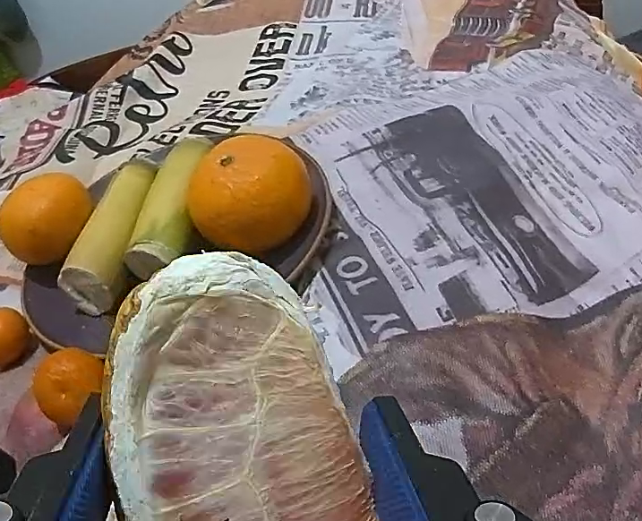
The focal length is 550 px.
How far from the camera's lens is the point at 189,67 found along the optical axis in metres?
0.589

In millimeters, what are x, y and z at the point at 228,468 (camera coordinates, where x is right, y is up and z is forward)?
(-17, -40, 99)

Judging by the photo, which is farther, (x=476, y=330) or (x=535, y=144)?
(x=535, y=144)

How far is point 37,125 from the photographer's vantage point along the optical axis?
51.0 centimetres

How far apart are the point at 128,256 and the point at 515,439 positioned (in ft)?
0.697

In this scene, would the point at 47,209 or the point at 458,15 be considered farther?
the point at 458,15

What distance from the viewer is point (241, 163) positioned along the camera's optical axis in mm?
278

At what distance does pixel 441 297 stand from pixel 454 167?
4.11 inches

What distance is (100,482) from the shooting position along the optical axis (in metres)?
0.092

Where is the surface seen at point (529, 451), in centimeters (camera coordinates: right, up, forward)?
(8.5, -7.4, 20.1)

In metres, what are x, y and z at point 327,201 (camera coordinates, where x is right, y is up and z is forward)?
(0.004, 0.032, 0.302)

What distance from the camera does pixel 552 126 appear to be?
13.82 inches

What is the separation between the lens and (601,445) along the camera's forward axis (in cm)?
20.1

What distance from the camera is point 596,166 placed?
12.67 inches

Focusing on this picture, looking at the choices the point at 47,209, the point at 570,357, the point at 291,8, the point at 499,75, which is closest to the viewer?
the point at 570,357

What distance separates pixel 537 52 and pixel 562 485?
1.265 ft

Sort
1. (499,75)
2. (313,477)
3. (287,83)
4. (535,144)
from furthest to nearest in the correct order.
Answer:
(287,83) → (499,75) → (535,144) → (313,477)

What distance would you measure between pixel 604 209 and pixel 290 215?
0.185 m

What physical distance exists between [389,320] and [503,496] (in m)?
0.096

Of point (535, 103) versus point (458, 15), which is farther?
point (458, 15)

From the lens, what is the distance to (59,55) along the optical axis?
1.641 metres

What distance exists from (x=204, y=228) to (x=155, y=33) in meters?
0.575

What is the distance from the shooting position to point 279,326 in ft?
0.378
